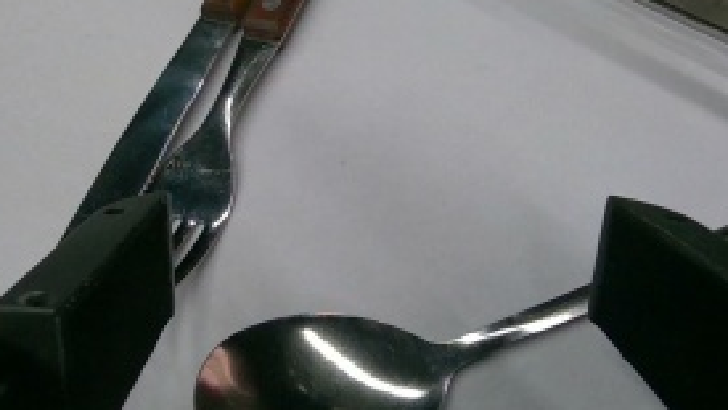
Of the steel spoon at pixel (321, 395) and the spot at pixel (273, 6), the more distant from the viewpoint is the spot at pixel (273, 6).
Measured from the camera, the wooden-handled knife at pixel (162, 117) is 16 centimeters away.
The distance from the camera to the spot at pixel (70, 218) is 14 centimeters.
